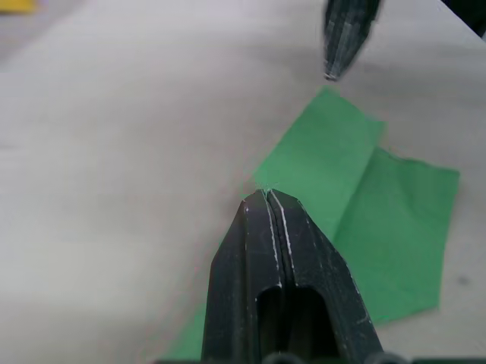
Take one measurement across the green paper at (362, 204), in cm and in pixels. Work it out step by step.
True size ≈ 8.3 cm
Edges: (281, 139), (441, 268)
Apparent size = √((441 - 281)² + (268 - 139)²) = 206 px
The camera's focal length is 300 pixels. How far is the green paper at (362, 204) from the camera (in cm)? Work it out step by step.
Distance from the camera = focal length × true size / apparent size = 300 × 8.3 / 206 = 12.1 cm
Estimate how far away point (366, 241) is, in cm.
11.1
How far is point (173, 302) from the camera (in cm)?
10.3
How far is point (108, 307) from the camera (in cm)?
10.1
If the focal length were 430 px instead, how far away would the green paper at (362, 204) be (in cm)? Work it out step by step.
Distance from the camera = focal length × true size / apparent size = 430 × 8.3 / 206 = 17.3 cm
